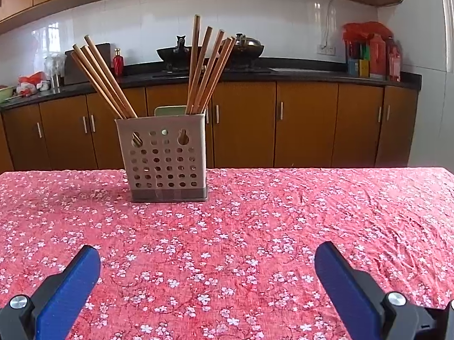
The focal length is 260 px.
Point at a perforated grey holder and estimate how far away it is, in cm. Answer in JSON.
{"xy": [165, 169], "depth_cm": 39.0}
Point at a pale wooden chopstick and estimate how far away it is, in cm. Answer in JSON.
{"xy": [121, 93], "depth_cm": 32.1}
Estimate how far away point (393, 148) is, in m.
1.539
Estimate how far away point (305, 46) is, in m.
1.787
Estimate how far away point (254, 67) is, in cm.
167.6
